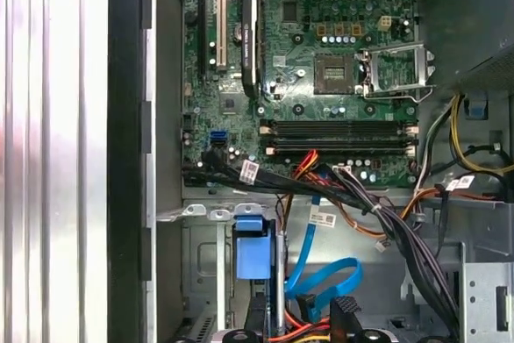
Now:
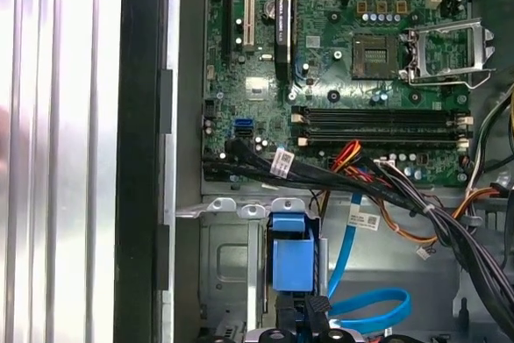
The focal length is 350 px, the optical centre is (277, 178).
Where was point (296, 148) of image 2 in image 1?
[265, 156]
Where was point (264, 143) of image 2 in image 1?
[237, 152]
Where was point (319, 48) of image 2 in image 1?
[285, 67]
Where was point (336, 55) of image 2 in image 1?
[299, 73]
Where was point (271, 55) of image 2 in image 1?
[241, 75]
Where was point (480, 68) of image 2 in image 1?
[423, 85]
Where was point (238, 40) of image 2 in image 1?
[211, 61]
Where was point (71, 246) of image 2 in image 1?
[64, 245]
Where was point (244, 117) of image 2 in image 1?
[218, 130]
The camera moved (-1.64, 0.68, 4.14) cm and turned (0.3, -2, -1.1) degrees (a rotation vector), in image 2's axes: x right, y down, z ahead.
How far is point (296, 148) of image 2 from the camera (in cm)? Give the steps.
Same point in image 1: (265, 156)
Lens distortion: small
Without the rotation = (265, 156) rotated by (-0.3, 2, 1.1) degrees = (278, 158)
Shift in x = 278 - 296 = -18 px
Pixels from centre = 278 - 277 = 1 px
Depth = (focal length * move right - pixels from centre * move ahead) / shift = (350 * (-1.64) - 1 * 4.14) / (-18) = (-574 - 4.14) / (-18) = -578.14 / (-18) = 32.1 cm
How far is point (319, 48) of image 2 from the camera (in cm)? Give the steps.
Same point in image 1: (285, 67)
Lens distortion: small
Without the rotation = (285, 67) rotated by (-0.3, 2, 1.1) degrees = (299, 69)
Shift in y = 69 - 48 = 21 px
Pixels from centre = 69 - 178 = -109 px
Depth = (focal length * move down - pixels from centre * move ahead) / shift = (350 * 0.68 - (-109) * 4.14) / 21 = (238 - (-451.26)) / 21 = 689.26 / 21 = 32.8 cm
